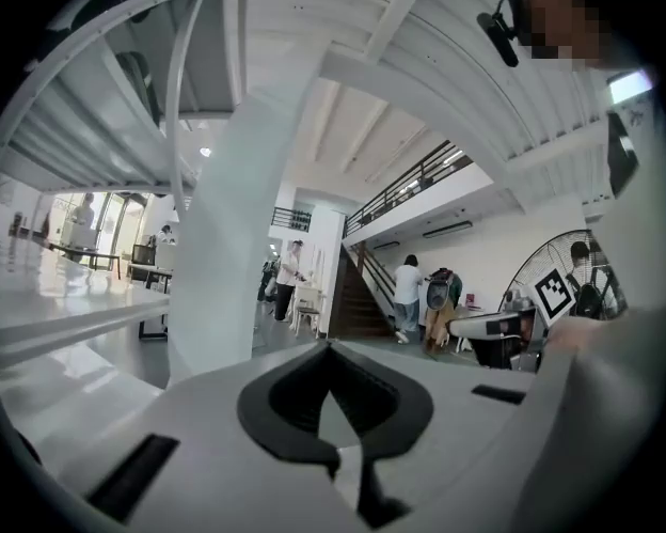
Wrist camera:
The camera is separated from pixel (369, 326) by 2.973 m.
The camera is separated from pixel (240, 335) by 0.376 m.
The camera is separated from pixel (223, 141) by 0.366 m.
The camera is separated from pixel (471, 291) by 2.681 m.
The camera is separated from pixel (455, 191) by 2.018 m.
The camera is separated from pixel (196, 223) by 0.348 m.
